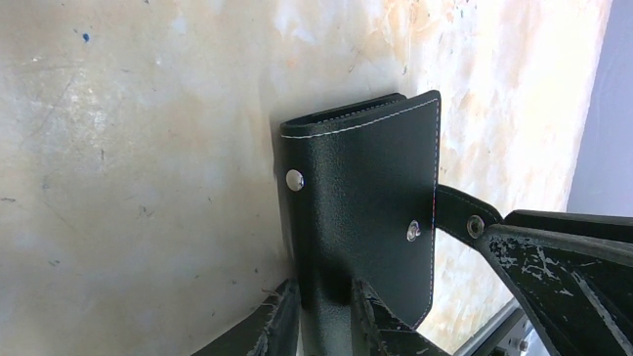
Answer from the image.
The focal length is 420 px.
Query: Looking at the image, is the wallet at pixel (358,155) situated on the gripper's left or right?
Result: Right.
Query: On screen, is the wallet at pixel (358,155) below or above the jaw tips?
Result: Above.
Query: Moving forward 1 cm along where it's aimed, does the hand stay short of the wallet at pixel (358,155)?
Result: Yes.
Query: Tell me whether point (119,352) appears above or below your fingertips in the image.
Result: Below.
